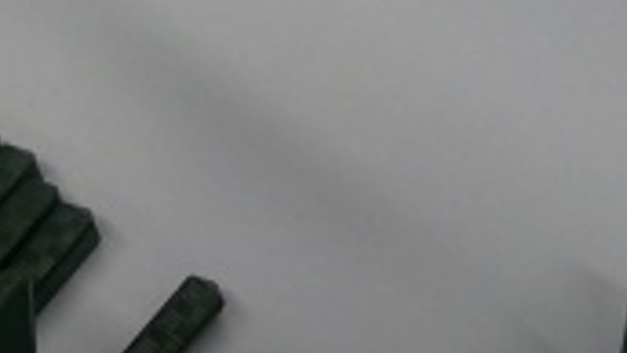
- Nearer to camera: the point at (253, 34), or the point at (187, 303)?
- The point at (187, 303)
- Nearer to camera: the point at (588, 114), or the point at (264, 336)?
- The point at (264, 336)
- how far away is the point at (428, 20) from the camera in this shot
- 13.6 centimetres
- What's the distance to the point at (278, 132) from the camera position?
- 12.4 centimetres
